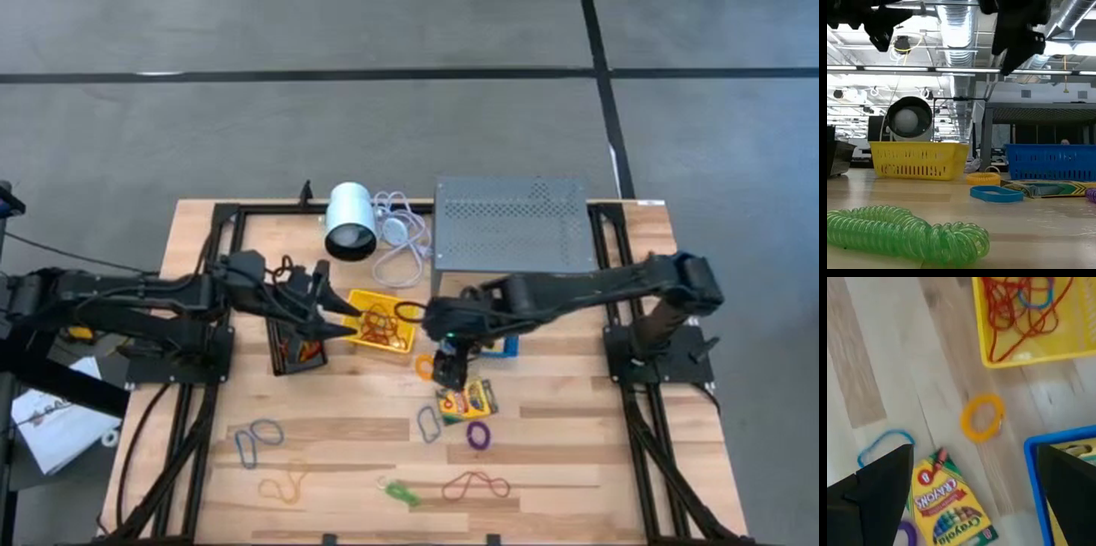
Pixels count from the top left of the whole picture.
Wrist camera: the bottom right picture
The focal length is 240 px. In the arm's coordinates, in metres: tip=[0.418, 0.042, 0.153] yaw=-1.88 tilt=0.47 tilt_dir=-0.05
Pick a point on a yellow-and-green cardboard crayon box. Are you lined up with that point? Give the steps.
Yellow-and-green cardboard crayon box: at (952, 505)
Spot straight below the gripper: (981, 441)
Gap right in the image ≈ -0.032 m
Gap up in the image ≈ -0.069 m
Image right, in the arm's axes = (cos(yaw), sin(yaw)) = (cos(-1.88), sin(-1.88)) = (-0.304, -0.953)
Image up, in the arm's axes = (-sin(yaw), cos(yaw)) = (0.953, -0.304)
Move = gap right * image right + gap up * image up = -0.032 * (-0.304, -0.953) + (-0.069) * (0.953, -0.304) = (-0.056, 0.051) m
Goal = tip + move = (0.418, 0.042) + (-0.056, 0.051) = (0.362, 0.093) m
Distance to move = sqrt((-0.056)^2 + 0.051^2) = 0.076 m
Lined up (within 0.02 m)? 0.076 >= 0.02, so no
